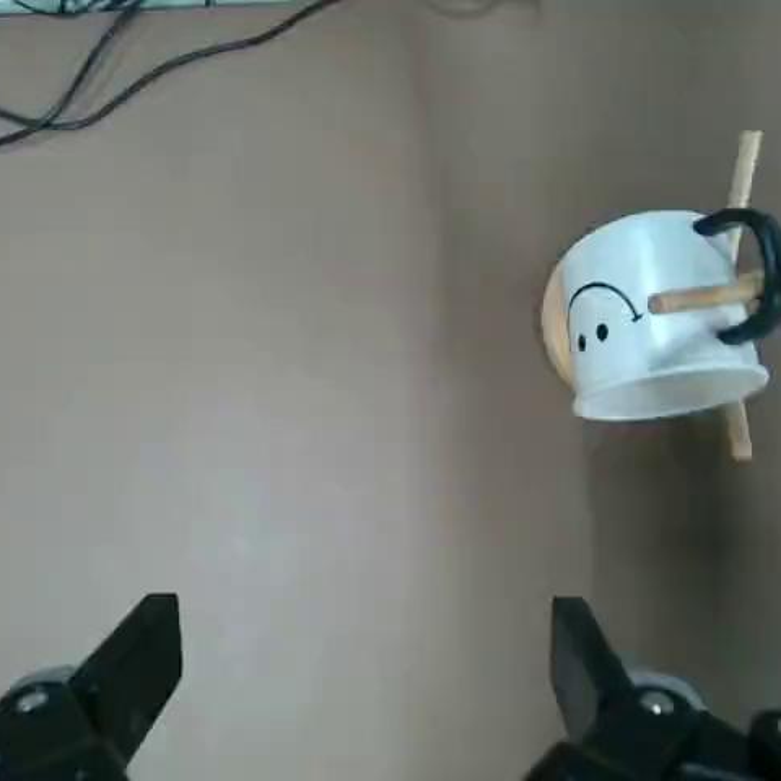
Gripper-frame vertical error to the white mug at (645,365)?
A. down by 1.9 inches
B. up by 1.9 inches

B.

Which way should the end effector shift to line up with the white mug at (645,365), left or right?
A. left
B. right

B.

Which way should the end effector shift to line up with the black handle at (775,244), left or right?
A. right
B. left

A.

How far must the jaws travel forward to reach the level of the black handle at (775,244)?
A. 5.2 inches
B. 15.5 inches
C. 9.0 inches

A.

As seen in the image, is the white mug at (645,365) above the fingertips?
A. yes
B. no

A.

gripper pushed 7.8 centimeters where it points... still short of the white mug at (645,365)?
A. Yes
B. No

A.

